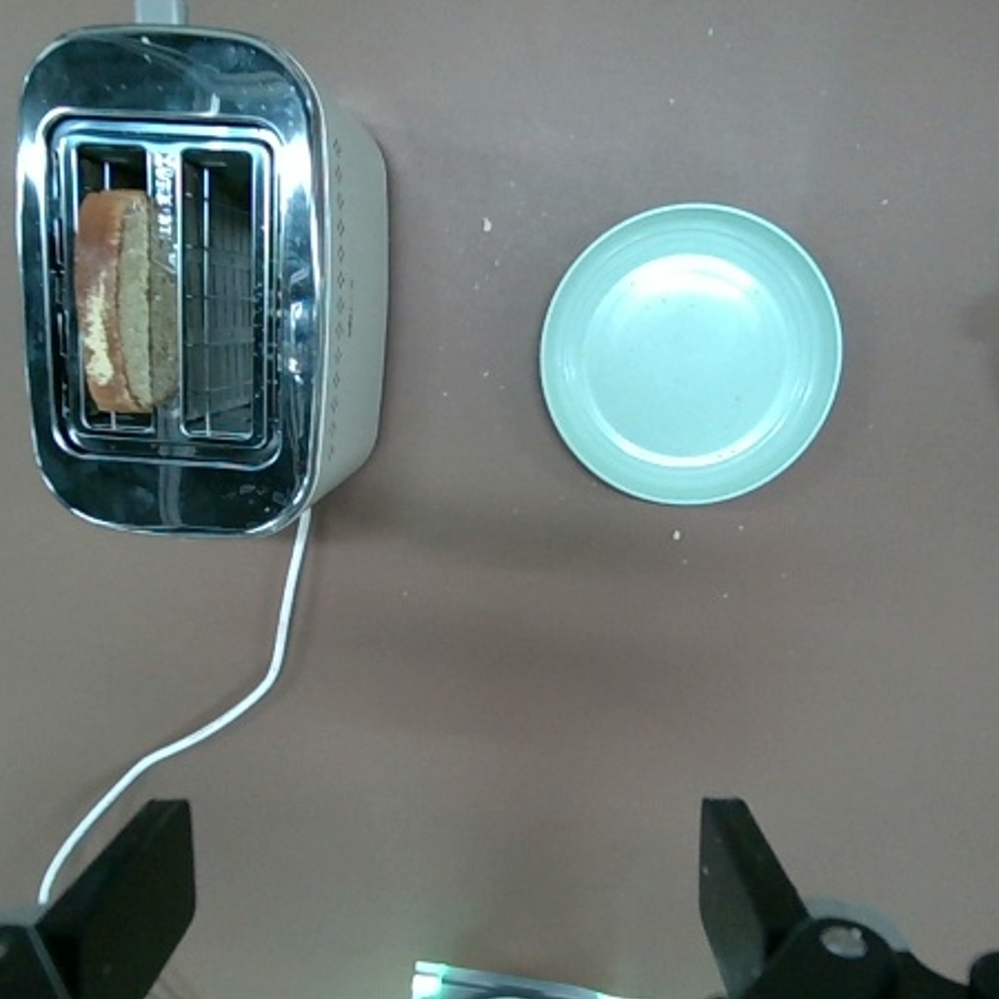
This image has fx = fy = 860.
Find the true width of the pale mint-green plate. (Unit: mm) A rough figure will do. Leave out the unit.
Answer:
196
